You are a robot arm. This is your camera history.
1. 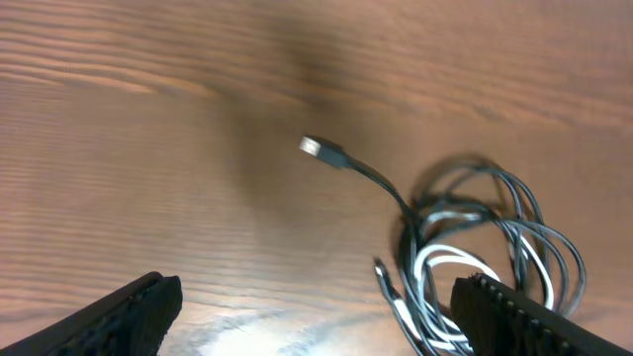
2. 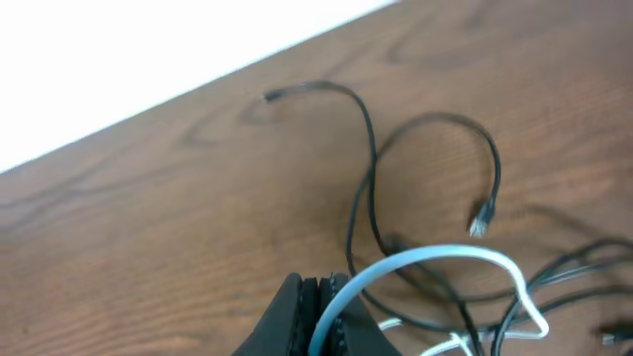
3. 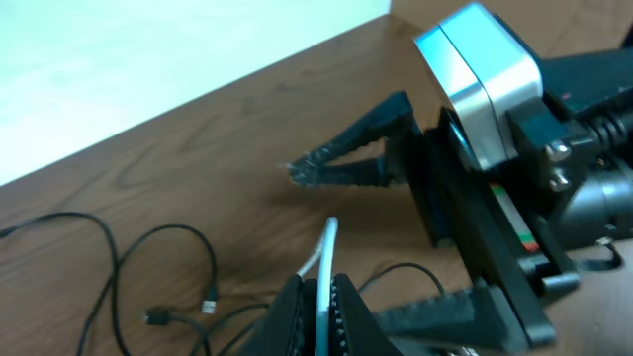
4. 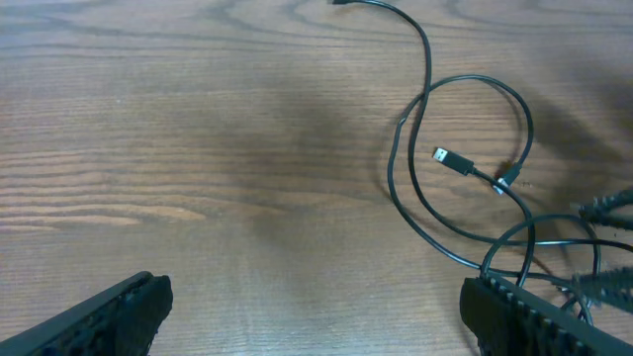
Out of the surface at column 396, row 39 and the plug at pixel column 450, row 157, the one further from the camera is the surface at column 396, row 39.
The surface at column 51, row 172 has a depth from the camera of 31.4 cm.
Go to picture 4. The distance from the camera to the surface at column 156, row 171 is 31.8 cm.
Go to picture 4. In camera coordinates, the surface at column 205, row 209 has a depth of 30.7 cm.
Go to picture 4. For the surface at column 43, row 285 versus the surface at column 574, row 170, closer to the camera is the surface at column 43, row 285.
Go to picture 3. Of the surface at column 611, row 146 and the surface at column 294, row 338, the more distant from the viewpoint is the surface at column 611, row 146.
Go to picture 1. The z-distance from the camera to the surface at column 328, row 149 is 28.4 cm.
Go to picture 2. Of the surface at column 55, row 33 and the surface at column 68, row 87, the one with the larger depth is the surface at column 68, row 87.
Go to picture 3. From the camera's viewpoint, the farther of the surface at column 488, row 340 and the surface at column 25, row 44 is the surface at column 25, row 44.
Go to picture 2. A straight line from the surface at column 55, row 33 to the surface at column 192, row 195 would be 24.4 cm long.
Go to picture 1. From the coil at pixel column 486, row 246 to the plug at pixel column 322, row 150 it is 17.6 cm.
